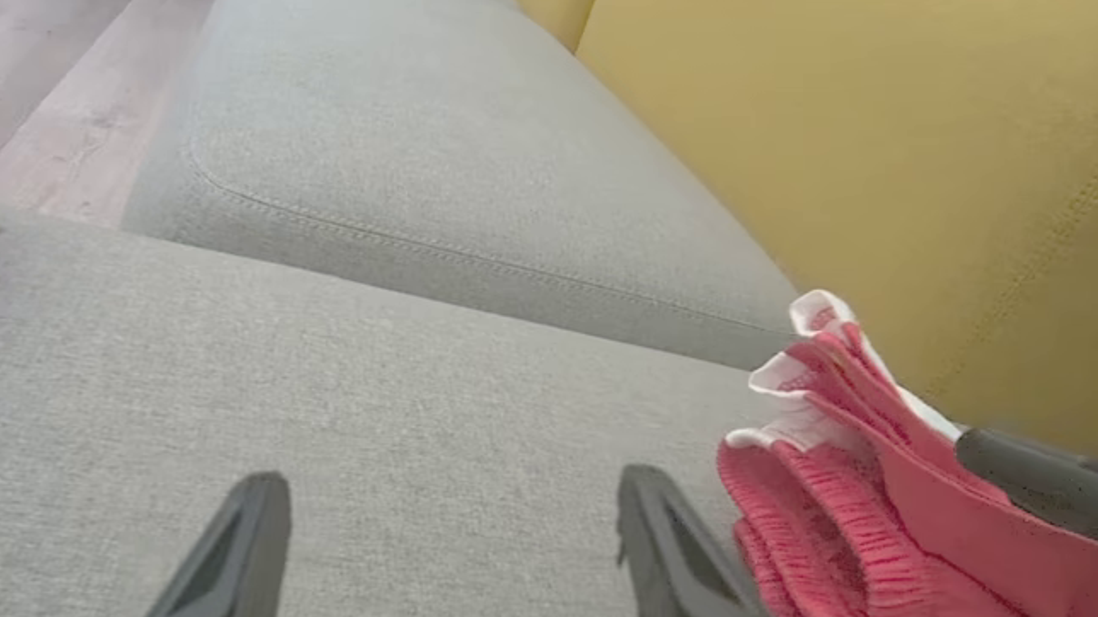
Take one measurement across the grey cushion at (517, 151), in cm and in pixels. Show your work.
True span: about 50.6 cm
Endpoints: (188, 77), (710, 195)
Span in pixels = sqrt((710 - 188)^2 + (195 - 77)^2) = 535 px
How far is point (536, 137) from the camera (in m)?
0.733
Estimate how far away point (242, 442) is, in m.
0.267
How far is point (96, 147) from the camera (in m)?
1.296
